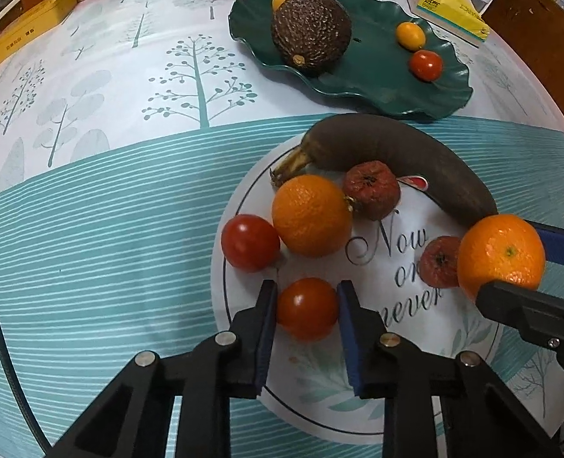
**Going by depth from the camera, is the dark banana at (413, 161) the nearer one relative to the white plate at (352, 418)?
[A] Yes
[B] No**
B

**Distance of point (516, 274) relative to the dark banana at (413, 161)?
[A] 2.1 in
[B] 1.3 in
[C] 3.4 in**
C

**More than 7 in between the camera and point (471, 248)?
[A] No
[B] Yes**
A

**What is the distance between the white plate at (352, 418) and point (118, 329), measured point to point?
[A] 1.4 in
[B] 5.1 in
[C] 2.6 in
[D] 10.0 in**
B

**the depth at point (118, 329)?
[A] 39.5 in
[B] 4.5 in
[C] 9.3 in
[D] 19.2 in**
B

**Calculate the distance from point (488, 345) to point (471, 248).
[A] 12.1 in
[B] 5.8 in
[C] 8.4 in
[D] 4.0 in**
D

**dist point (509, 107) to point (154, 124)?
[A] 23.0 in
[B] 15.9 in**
B

